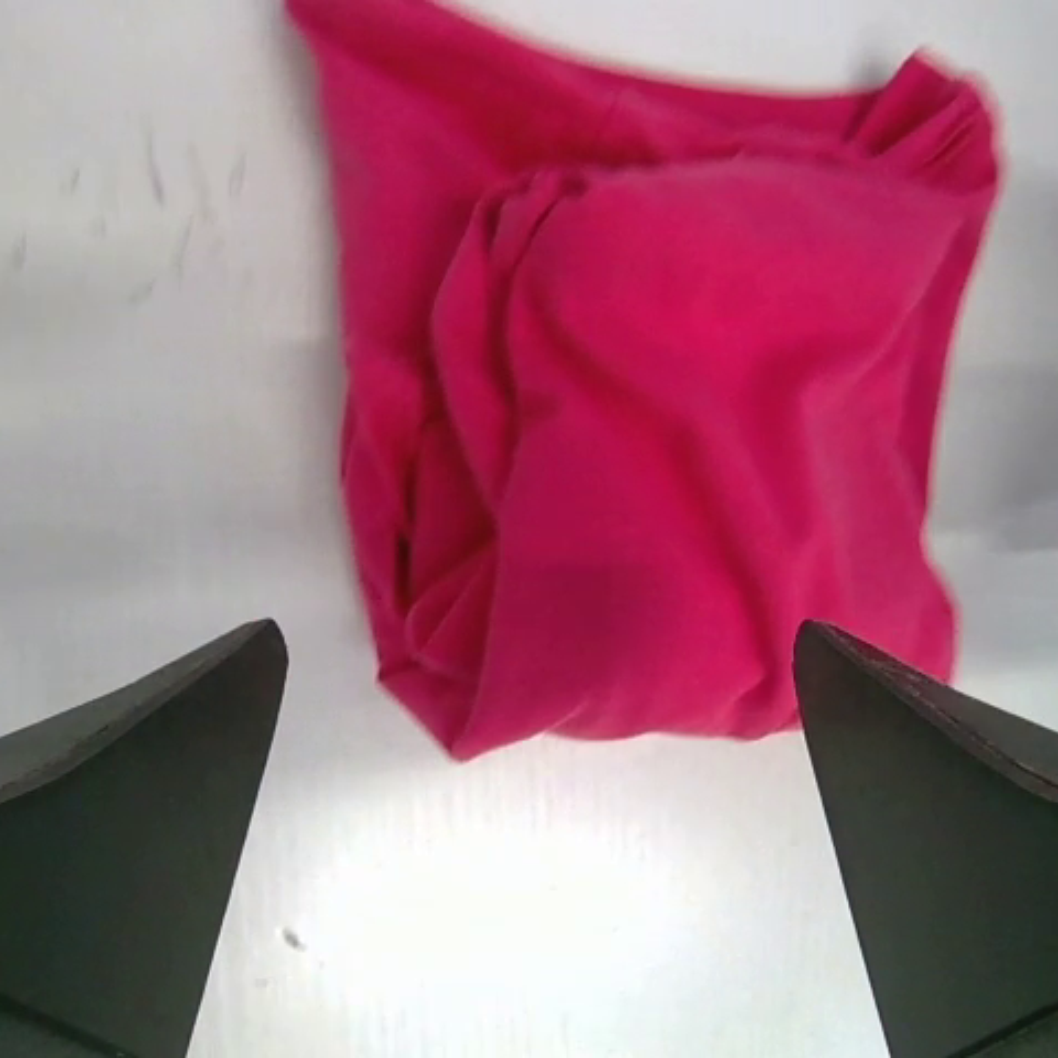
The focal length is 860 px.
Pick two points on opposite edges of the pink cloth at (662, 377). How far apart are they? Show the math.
True size: about 17.7 cm
Endpoints: (642, 80), (688, 733)
Size in the image = sqrt((688 - 642)^2 + (733 - 80)^2) = 655 px
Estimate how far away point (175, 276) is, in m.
0.216
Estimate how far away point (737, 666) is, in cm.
20.2
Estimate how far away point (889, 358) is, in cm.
25.0
